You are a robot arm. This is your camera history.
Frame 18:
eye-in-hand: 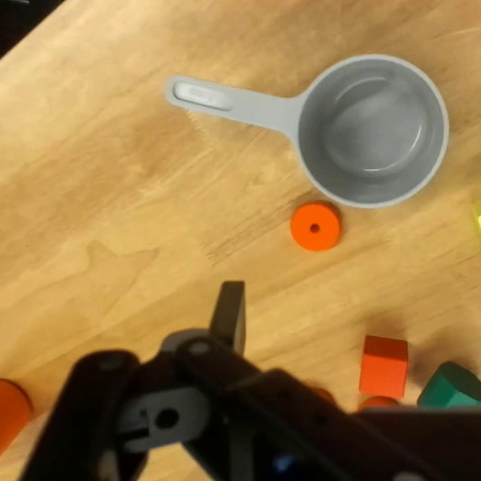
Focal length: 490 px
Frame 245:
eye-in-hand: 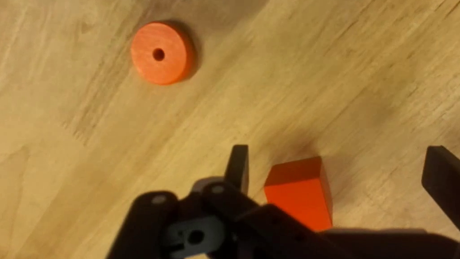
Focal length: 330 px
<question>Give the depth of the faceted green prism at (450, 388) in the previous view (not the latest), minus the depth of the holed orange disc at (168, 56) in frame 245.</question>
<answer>14.9 cm</answer>
